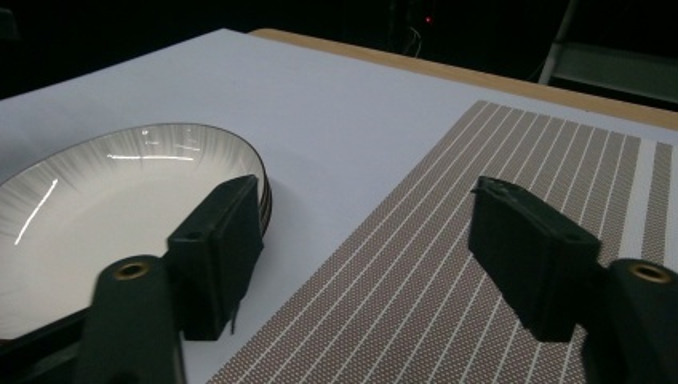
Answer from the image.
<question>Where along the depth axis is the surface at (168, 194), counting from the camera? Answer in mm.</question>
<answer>about 272 mm</answer>
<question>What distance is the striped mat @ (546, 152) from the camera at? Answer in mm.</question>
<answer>about 307 mm</answer>
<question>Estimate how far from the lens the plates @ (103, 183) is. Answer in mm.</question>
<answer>about 272 mm</answer>
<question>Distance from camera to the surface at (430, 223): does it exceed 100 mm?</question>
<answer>yes</answer>
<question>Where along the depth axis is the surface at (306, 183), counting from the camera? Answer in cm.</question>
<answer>about 29.0 cm</answer>
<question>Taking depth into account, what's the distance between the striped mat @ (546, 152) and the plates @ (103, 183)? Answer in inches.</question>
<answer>about 14.6 in</answer>
